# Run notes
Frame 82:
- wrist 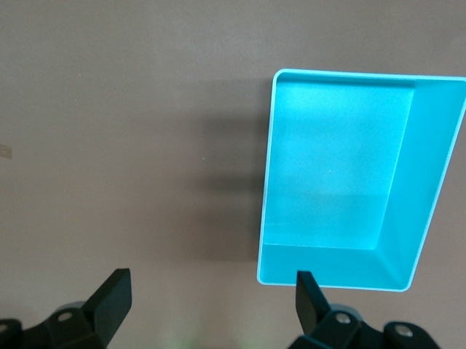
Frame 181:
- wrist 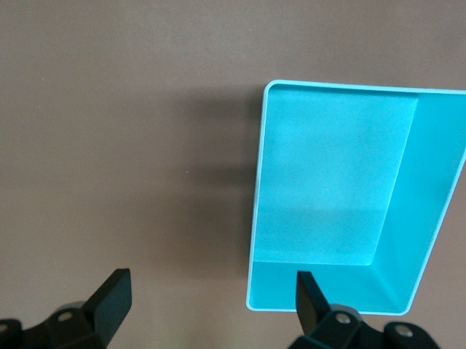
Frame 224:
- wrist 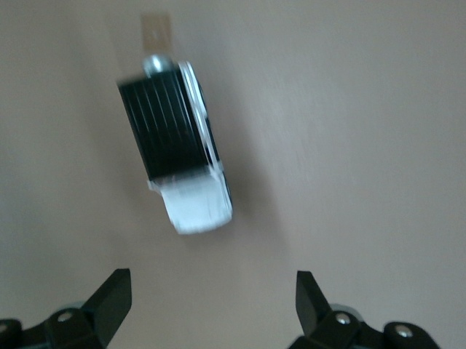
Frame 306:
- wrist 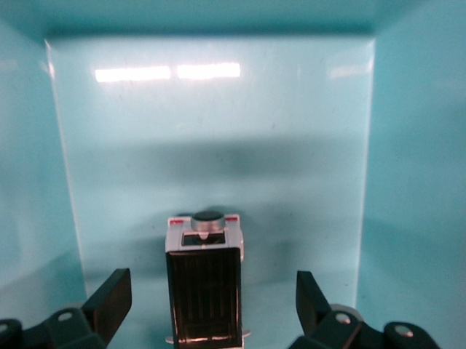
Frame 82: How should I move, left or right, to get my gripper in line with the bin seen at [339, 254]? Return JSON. {"value": "right"}
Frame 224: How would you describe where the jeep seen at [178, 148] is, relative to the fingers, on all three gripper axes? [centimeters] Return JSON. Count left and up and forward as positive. {"left_cm": 2.5, "up_cm": 7.5, "forward_cm": 2.9}
